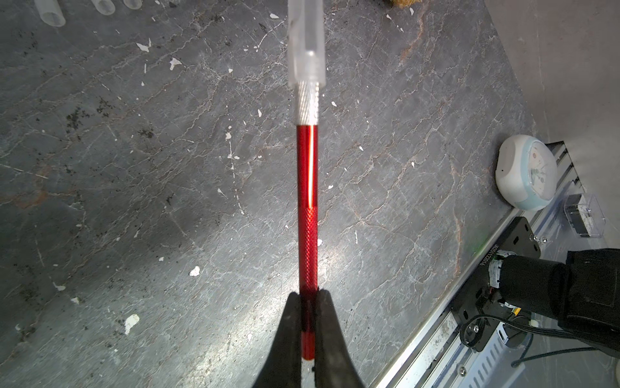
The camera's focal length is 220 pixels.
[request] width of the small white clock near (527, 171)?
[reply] roughly 95 mm
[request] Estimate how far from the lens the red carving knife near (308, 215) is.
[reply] It's about 75 mm away.
